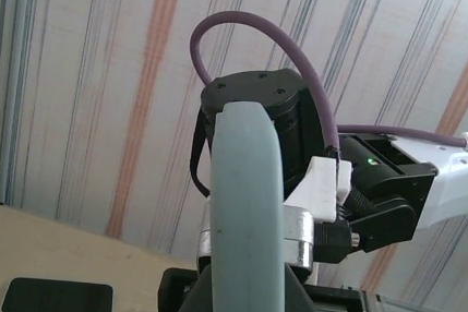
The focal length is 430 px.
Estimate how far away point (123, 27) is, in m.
0.72
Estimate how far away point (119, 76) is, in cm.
74.8
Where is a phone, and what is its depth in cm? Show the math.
Position in the image: (45, 301)
Edges: (4, 298), (113, 303)
Size in pixels = sqrt((113 - 4)^2 + (303 - 298)^2) = 109 px
Real size: about 14.8 cm
Depth = focal length * real size / size in pixels = 430 * 14.8 / 109 = 58.4 cm
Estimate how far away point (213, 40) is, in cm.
71.9
